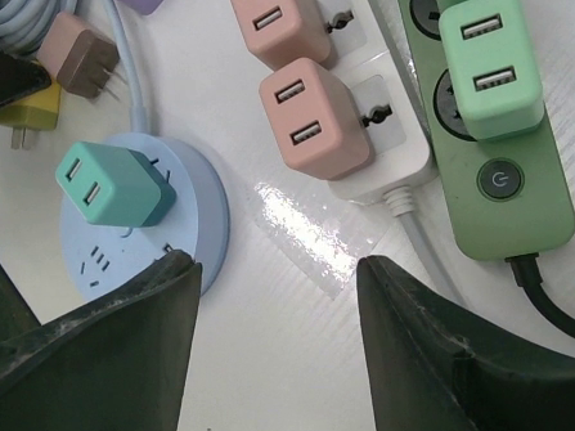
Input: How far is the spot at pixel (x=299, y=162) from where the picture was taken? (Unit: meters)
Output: 0.189 m.
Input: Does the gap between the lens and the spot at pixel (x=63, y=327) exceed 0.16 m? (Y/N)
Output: N.
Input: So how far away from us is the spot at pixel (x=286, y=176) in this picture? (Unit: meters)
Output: 0.275 m.
